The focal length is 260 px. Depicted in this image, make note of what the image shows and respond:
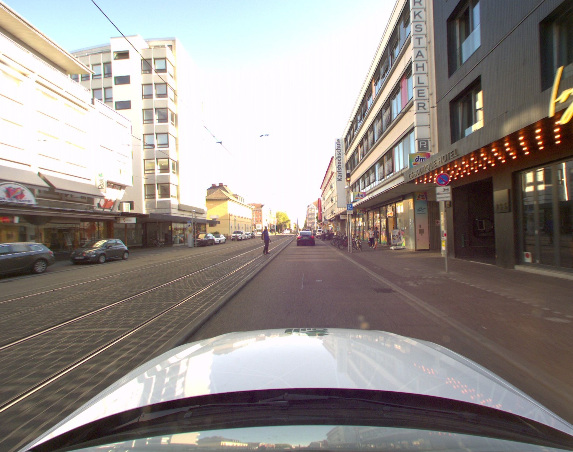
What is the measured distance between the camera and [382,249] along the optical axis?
690 inches

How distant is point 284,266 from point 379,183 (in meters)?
13.4

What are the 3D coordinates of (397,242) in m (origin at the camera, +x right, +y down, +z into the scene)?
(7.22, 1.07, 16.65)

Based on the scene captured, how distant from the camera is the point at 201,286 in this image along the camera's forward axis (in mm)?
7438

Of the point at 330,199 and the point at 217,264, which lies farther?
the point at 330,199

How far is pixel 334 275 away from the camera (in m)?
8.94

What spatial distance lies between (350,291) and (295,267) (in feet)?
15.5

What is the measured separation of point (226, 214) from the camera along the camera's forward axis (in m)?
59.1

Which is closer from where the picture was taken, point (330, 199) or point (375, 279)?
point (375, 279)

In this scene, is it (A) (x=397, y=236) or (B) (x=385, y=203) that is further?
(B) (x=385, y=203)

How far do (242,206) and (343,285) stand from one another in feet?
220

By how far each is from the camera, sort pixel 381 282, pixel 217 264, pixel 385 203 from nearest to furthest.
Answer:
1. pixel 381 282
2. pixel 217 264
3. pixel 385 203

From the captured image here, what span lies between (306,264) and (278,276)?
324cm

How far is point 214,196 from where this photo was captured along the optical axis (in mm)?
59380

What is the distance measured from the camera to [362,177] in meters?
27.3

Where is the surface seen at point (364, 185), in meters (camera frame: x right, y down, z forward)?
(8.04, -4.08, 26.52)

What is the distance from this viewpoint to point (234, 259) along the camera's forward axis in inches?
572

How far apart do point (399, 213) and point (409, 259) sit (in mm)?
6403

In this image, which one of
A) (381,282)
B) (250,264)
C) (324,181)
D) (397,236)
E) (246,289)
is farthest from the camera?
(324,181)

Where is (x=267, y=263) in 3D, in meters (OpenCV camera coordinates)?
(-0.89, 1.68, 12.04)

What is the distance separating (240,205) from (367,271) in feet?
205

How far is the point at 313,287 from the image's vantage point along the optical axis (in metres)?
7.09

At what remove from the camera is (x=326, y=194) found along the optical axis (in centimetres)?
7056
